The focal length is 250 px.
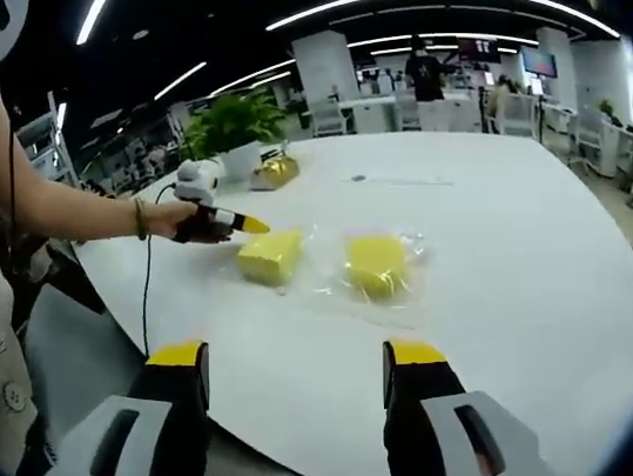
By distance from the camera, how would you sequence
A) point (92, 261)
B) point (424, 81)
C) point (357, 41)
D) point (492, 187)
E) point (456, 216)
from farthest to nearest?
1. point (357, 41)
2. point (424, 81)
3. point (92, 261)
4. point (492, 187)
5. point (456, 216)

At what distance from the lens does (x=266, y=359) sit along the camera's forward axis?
0.255 meters

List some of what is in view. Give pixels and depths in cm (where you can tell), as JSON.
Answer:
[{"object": "potted plant", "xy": [233, 122], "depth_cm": 73.2}, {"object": "white table", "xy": [505, 228], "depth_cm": 33.7}, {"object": "grey chair", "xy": [71, 368]}]

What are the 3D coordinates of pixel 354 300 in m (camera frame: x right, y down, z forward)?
(0.048, 0.078, 0.305)

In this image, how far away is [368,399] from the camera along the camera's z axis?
0.636 feet

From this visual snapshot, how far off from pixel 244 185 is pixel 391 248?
650mm

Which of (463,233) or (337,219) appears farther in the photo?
(337,219)

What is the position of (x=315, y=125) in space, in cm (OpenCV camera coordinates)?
(0.6, -167.5, 342.8)

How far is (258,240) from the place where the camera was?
39.7 centimetres

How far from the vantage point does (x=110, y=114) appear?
359.0 centimetres

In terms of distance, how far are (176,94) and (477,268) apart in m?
6.157

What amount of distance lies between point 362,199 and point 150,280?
1.629 feet

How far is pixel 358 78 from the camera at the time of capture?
461.1 cm

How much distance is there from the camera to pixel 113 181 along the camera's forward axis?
401.2cm

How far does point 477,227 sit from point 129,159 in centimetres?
620.4

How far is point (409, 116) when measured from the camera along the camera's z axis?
8.921 feet

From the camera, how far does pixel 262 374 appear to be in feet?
0.780

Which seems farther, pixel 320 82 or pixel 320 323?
pixel 320 82
